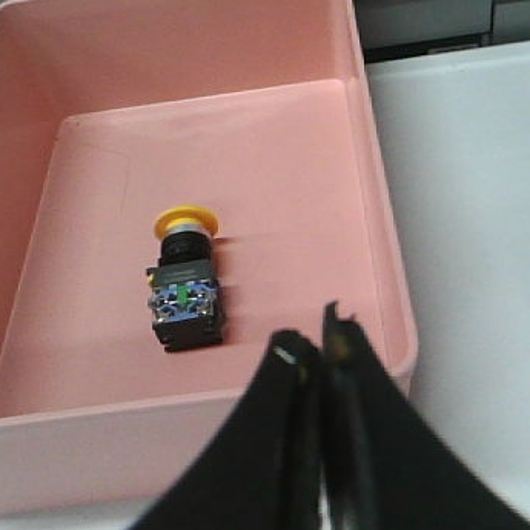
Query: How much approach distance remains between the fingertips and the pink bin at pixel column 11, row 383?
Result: 25.4 centimeters
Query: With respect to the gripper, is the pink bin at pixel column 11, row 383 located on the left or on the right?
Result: left
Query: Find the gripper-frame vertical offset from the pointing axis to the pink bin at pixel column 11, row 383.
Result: 18.2 centimeters down
